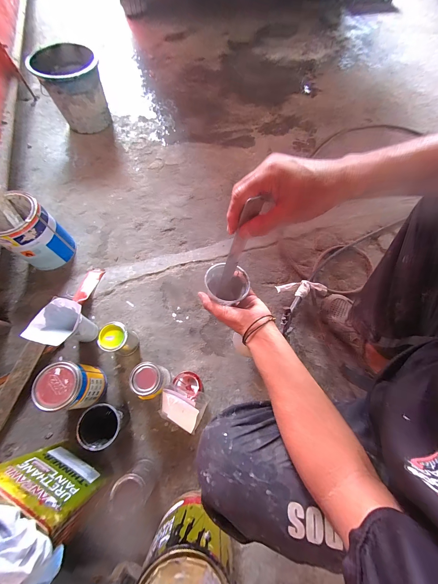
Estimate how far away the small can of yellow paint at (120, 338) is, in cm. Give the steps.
Edges: (96, 341), (139, 341)
Actual size: about 11.7 cm
Size in the image = 139 - 96 = 43 px
Focal length: about 230 px
Depth = focal length * actual size / size in the image = 230 * 11.7 / 43 = 62.6 cm
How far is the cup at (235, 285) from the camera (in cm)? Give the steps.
Edges: (204, 283), (250, 283)
Actual size: about 9.5 cm
Size in the image = 250 - 204 = 46 px
Depth = focal length * actual size / size in the image = 230 * 9.5 / 46 = 47.5 cm
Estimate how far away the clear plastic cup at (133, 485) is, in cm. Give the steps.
Edges: (109, 511), (157, 469)
Actual size: about 14.3 cm
Size in the image = sqrt((157 - 109)^2 + (511 - 469)^2) = 64 px
Depth = focal length * actual size / size in the image = 230 * 14.3 / 64 = 51.4 cm
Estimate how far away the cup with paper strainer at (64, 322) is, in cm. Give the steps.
Edges: (21, 333), (98, 333)
Actual size: about 21.3 cm
Size in the image = 98 - 21 = 77 px
Depth = focal length * actual size / size in the image = 230 * 21.3 / 77 = 63.6 cm
